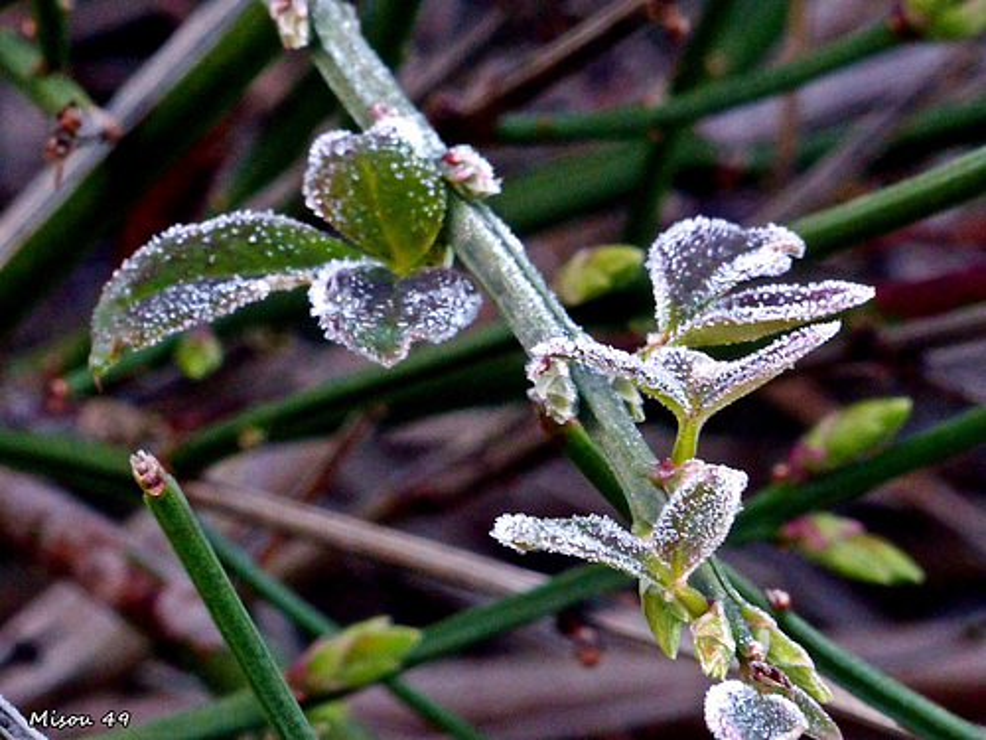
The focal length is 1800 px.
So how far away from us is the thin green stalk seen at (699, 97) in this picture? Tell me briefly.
Around 100mm.

